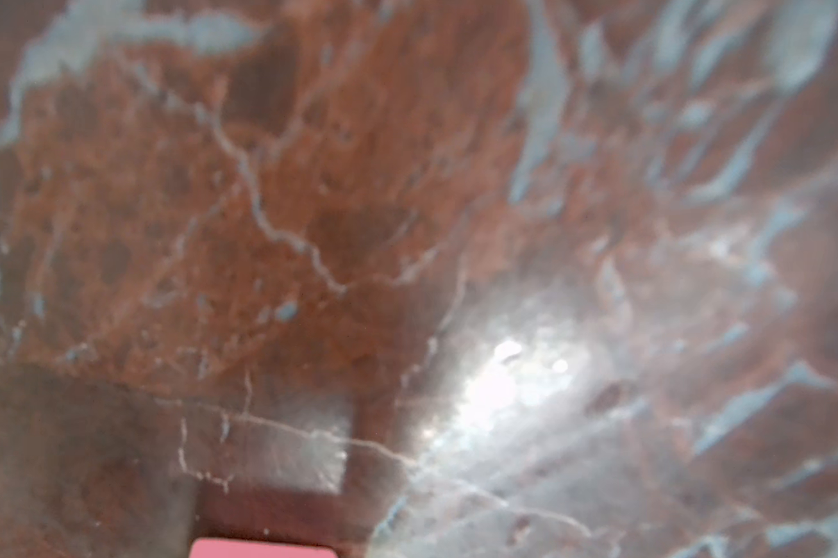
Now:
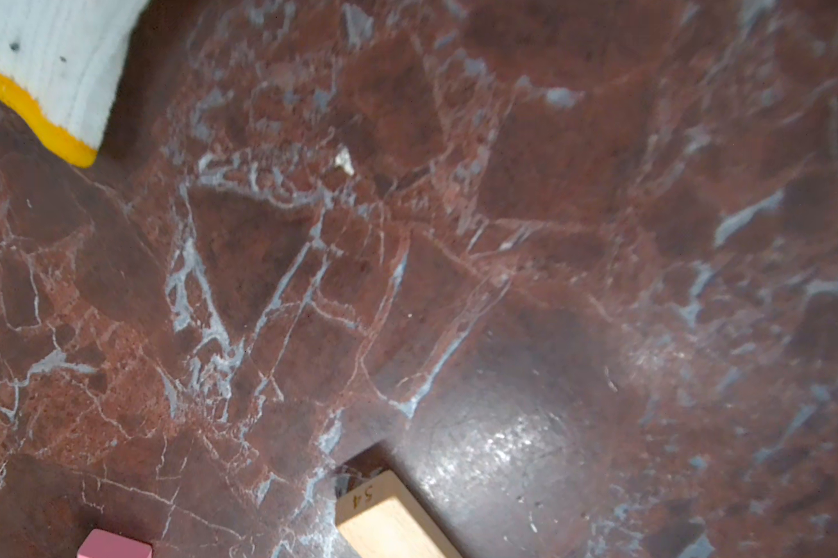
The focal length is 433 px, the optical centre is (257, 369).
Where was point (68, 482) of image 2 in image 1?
[143, 426]
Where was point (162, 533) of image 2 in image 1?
[374, 530]
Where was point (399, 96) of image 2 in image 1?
out of view
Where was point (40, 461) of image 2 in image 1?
[68, 380]
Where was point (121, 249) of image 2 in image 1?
out of view
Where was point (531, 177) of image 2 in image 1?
out of view
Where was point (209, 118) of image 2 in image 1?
out of view
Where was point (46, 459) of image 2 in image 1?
[85, 372]
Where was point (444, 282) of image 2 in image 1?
out of view
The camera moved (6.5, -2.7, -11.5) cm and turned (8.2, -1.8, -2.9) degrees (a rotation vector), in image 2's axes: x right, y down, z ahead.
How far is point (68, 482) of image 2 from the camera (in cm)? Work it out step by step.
Match in image 1: (143, 426)
Lens distortion: small
Without the rotation = (143, 426) rotated by (-8.2, 1.8, 2.9) degrees = (150, 484)
Disparity in x = 150 - 68 = 82 px
Pixels from centre = 150 - 257 = -107 px
Depth = (focal length · move right - pixels from centre · move ahead) / disparity = (433 · 6.5 - (-107) · (-11.5)) / 82 = (2814.5 - 1230.5) / 82 = 1584 / 82 = 19.3 cm
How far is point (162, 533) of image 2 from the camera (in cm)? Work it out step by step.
Match in image 1: (374, 530)
Lens distortion: small, but non-square pixels can throw off triangulation
Estimated depth ≈ 19.1 cm
